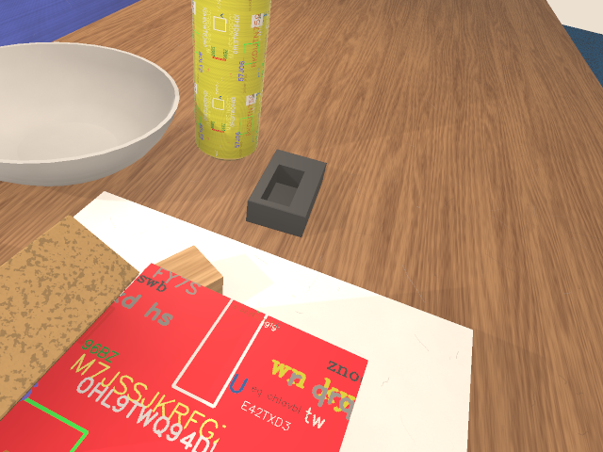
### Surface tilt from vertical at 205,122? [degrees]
Approx. 0°

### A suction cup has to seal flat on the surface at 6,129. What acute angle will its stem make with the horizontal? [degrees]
Approx. 58°

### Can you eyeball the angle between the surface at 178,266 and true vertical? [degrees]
Approx. 90°

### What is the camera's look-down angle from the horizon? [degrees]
Approx. 43°

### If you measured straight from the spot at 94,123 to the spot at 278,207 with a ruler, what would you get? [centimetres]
Approx. 18.3 centimetres

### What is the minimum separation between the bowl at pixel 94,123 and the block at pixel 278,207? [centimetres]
Approx. 7.4 centimetres

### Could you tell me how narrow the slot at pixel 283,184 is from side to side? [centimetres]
Approx. 2.1 centimetres

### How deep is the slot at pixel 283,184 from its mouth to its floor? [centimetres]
Approx. 1.8 centimetres

